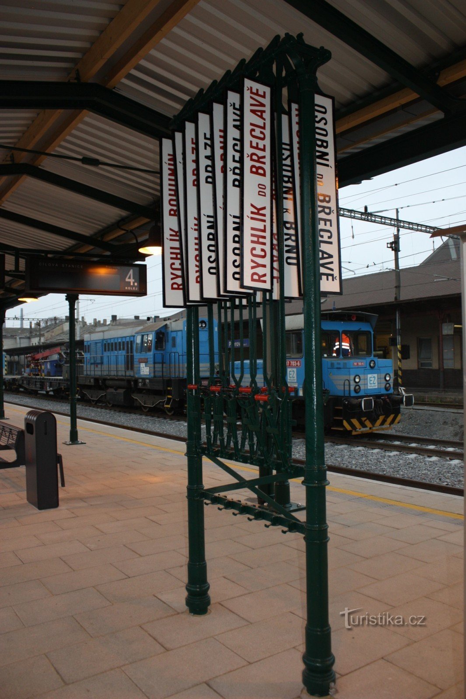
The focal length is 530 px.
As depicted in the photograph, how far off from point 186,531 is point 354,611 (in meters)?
2.12

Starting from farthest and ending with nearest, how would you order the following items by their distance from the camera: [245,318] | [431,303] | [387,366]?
[431,303] > [245,318] > [387,366]

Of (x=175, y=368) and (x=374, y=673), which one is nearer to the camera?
(x=374, y=673)

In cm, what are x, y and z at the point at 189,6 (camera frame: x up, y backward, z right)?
(225, -347, -29)

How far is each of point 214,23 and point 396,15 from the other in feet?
4.23

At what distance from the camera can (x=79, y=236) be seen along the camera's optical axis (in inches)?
320

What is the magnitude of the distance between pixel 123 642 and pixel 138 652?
159 mm

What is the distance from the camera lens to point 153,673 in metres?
2.83

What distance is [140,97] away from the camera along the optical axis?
493 centimetres

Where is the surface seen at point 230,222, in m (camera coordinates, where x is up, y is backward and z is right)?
(0.73, -3.04, -0.02)

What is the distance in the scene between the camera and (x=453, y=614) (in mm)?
3461

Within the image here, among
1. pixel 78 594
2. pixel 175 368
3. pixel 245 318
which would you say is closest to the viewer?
pixel 78 594

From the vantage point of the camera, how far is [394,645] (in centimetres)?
311

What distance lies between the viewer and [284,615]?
11.5 ft

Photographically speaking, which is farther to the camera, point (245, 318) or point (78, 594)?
point (245, 318)

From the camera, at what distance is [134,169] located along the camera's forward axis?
213 inches

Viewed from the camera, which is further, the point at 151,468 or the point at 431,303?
the point at 431,303

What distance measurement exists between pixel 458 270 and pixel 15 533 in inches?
975

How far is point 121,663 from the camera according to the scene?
293 cm

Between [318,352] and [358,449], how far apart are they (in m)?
8.25

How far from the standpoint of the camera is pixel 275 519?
309 centimetres

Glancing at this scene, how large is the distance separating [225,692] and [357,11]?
4301mm

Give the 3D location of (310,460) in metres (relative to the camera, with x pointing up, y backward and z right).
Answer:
(-0.58, -2.75, 0.40)
